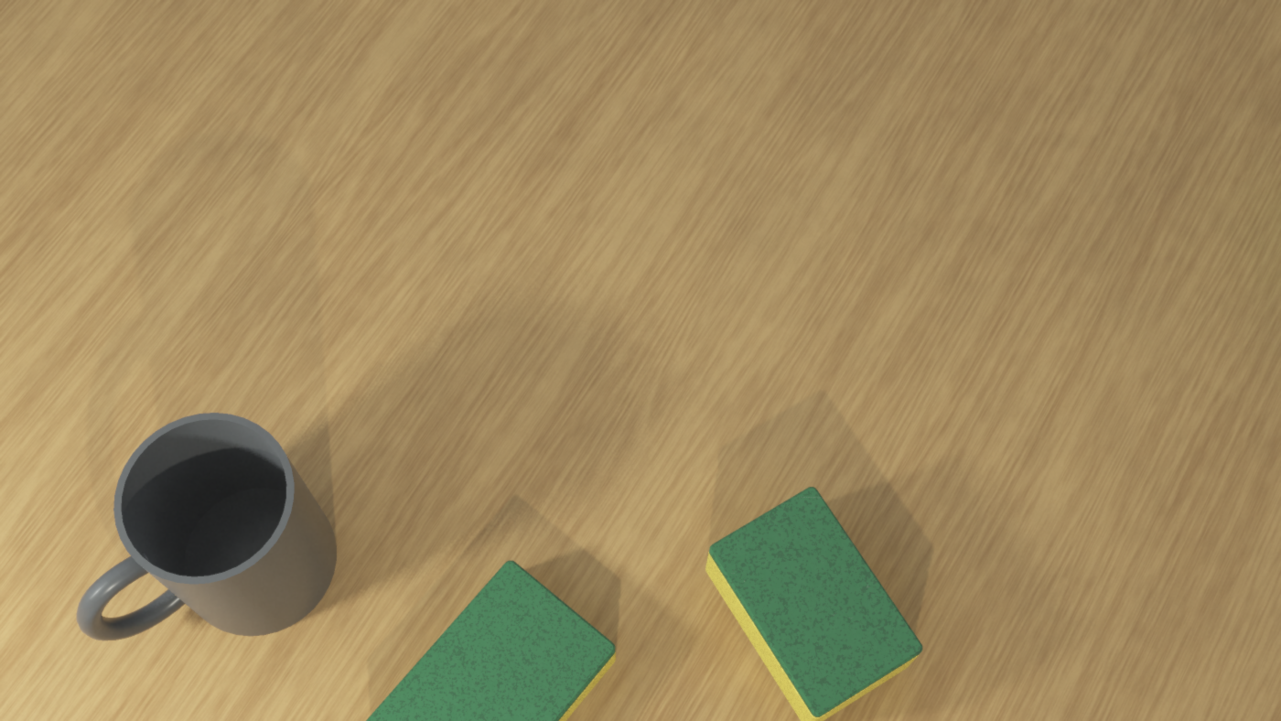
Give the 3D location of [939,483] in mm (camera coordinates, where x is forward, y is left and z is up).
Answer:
(709, -142, -59)

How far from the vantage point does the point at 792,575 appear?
0.653 m

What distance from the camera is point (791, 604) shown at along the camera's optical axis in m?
0.648

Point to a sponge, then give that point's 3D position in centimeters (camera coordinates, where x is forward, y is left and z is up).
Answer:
[812,606], at (64.8, -7.5, -10.7)

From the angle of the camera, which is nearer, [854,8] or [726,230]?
[726,230]

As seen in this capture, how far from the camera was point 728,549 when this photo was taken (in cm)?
65.7

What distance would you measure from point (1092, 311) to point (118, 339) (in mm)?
483

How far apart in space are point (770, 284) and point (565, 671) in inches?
8.78

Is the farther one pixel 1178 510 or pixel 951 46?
pixel 951 46

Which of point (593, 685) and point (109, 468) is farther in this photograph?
point (109, 468)

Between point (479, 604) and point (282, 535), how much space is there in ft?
0.333

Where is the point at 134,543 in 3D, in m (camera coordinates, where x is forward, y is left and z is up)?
(0.601, 0.204, -0.074)

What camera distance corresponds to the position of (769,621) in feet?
2.116

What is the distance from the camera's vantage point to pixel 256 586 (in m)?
0.613

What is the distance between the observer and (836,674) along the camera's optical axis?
2.088ft

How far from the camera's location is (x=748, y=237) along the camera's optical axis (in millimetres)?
758

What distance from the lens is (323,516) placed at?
67.3cm

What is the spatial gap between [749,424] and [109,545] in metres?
0.306
